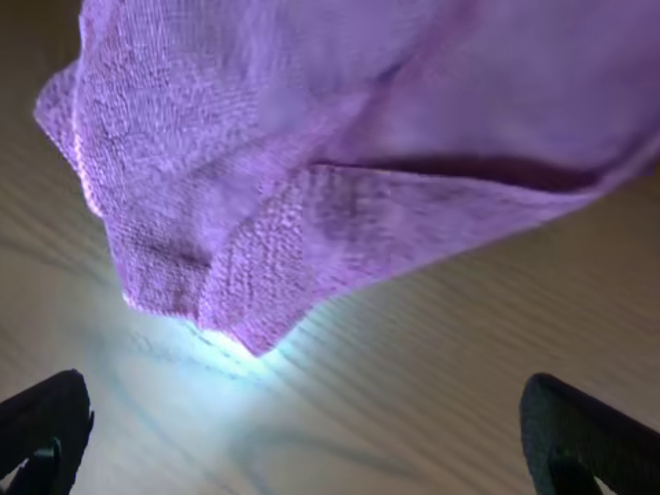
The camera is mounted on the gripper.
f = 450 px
Work out whether point x=448, y=109 or point x=246, y=473 is the more distant one.
Answer:
Point x=246, y=473
Nearer to camera: point x=167, y=242, or point x=233, y=413?
Answer:
Point x=167, y=242
the camera and point x=84, y=283 less than 40 cm apart?
Answer:
Yes
Estimate the camera's range to point x=278, y=363. Report lengths in cm. Roughly is fine.
Answer:
Roughly 21 cm
How far is point x=278, y=387 from me, looking through this camera, in cm? Roughly is fine.
Answer:
Roughly 21 cm
Give me the direct distance from point x=278, y=387 to point x=84, y=283. Report lengths in cm. Roughly is fine.
Answer:
Roughly 11 cm
